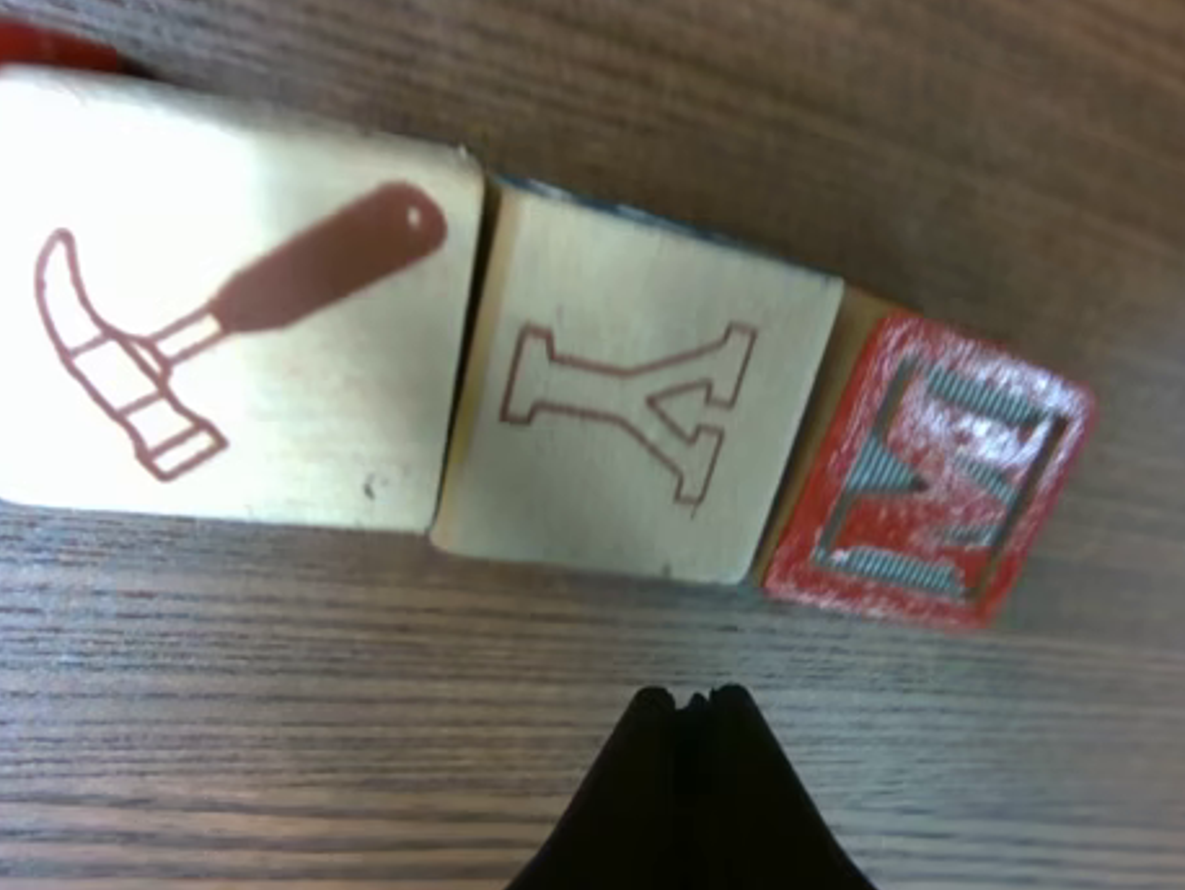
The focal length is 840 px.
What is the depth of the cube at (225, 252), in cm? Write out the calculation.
Real span ≈ 3.0 cm
Endpoints: (203, 516), (238, 103)
Apparent span = √((238 - 203)² + (516 - 103)²) = 414 px
Distance from the camera = focal length · real span / apparent span = 840 · 3.0 / 414 = 6.1 cm
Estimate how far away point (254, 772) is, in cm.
10.5
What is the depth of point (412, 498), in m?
0.069
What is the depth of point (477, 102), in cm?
8.6
